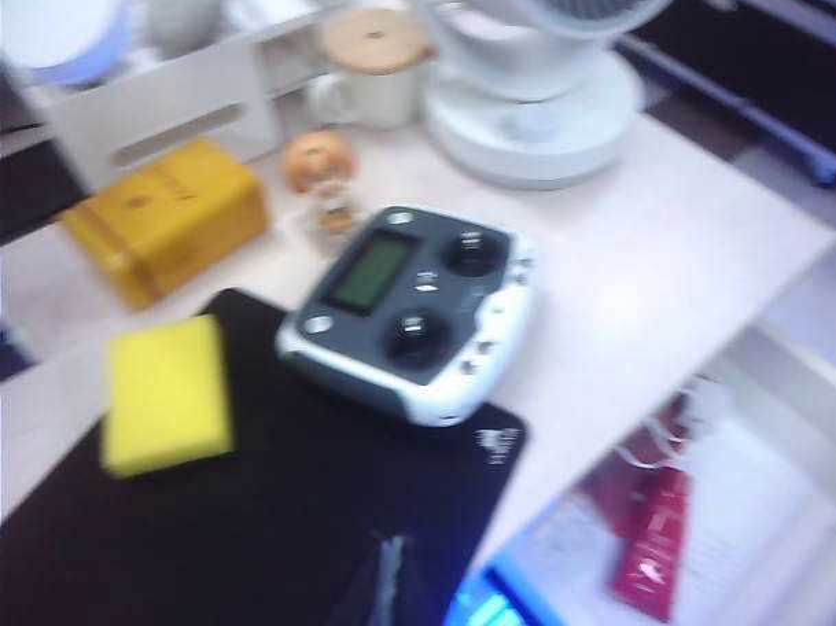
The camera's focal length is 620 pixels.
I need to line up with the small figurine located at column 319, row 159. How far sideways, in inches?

3.7 inches left.

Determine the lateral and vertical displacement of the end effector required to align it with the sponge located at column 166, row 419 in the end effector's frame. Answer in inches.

6.9 inches left and 7.2 inches down.

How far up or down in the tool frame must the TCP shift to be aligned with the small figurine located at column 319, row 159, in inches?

2.3 inches down.

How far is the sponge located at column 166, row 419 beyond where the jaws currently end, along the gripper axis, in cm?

24.8 centimetres.

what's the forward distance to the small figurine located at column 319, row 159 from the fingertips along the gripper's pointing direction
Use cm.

39.7 centimetres.

